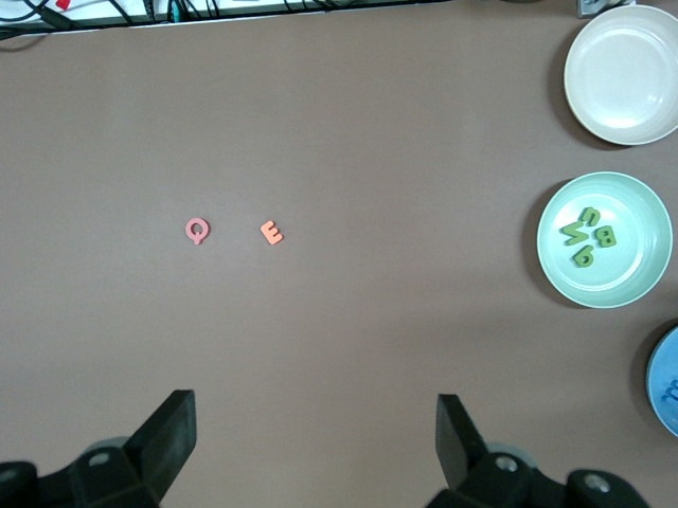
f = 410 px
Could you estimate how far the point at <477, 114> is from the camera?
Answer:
61.3 centimetres
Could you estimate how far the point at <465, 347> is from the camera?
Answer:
61.9 centimetres
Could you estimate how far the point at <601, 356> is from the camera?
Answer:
62.0 centimetres
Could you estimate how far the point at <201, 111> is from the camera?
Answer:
61.1 centimetres
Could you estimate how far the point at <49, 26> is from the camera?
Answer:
60.9 centimetres
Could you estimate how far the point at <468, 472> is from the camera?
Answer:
11.0 centimetres
